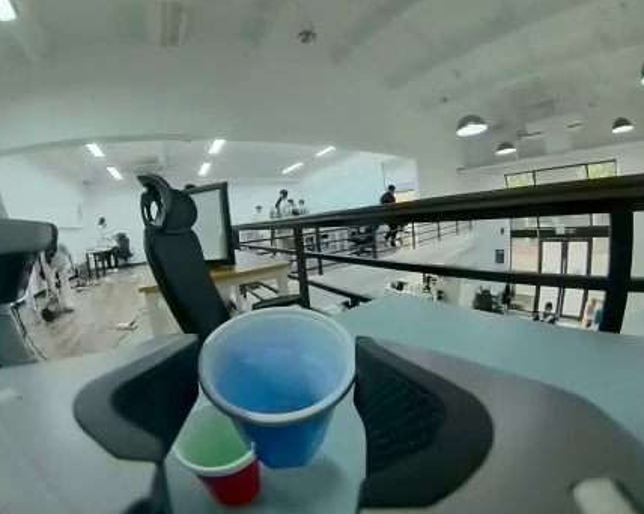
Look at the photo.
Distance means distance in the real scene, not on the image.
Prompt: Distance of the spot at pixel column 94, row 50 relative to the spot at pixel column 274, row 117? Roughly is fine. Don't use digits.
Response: Two hundred sixty-two centimetres

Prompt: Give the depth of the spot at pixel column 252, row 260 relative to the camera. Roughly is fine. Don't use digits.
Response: One hundred forty centimetres

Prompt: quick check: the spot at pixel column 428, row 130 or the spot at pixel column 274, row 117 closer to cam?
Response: The spot at pixel column 274, row 117

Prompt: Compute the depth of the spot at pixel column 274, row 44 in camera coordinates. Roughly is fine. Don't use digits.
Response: Two hundred thirty-seven centimetres

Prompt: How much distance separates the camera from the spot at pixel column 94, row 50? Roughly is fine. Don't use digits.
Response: One hundred seventeen centimetres

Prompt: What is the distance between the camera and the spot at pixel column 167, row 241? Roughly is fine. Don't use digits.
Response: Forty-seven centimetres

